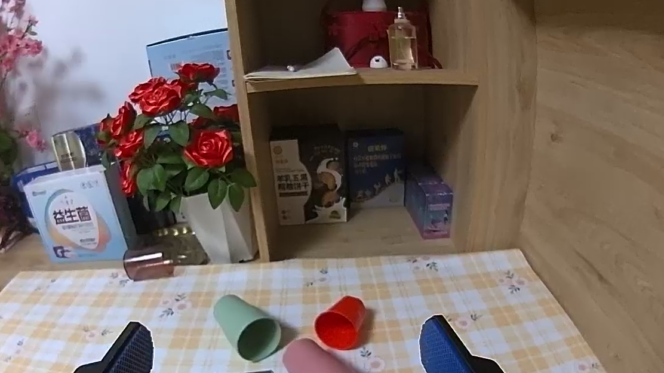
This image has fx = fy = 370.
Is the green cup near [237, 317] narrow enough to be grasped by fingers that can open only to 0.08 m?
Yes.
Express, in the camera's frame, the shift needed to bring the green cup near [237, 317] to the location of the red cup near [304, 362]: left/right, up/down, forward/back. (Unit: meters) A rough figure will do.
Right 0.09 m, then down 0.04 m, then back 0.08 m.
